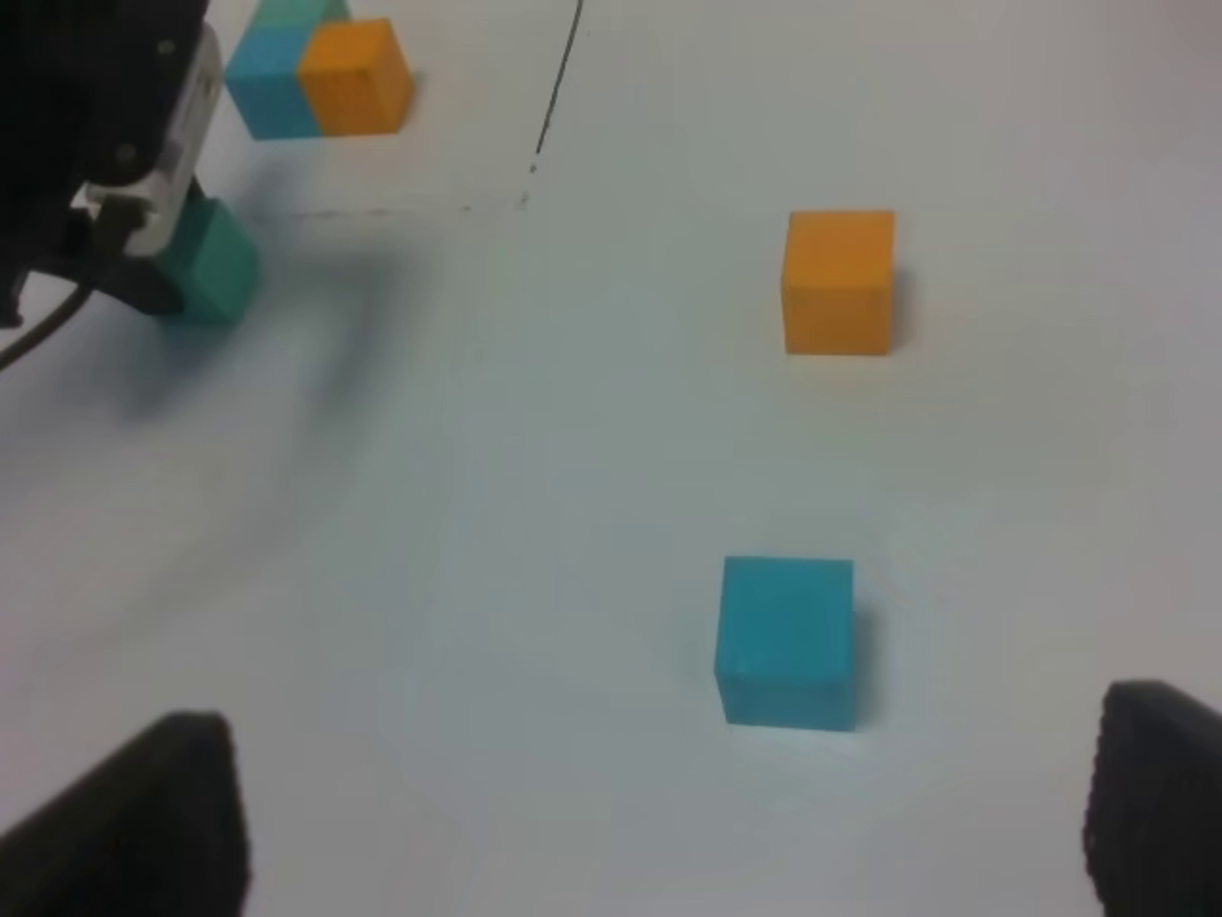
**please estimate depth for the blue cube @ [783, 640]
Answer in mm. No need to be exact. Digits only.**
353

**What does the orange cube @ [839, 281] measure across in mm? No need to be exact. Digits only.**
41

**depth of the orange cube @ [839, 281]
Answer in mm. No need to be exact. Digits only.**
433

